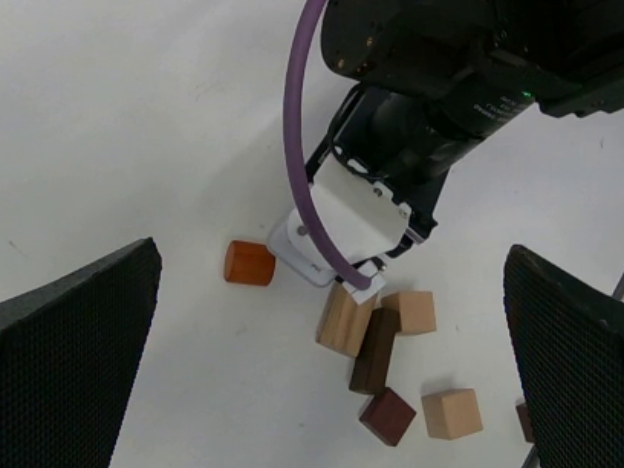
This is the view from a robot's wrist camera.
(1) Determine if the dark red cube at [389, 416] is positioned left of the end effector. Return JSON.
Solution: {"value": false}
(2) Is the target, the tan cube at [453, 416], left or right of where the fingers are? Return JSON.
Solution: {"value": "right"}
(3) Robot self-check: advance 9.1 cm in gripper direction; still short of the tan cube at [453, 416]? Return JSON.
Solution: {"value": false}
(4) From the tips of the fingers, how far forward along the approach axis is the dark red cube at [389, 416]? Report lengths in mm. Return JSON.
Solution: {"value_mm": 62}
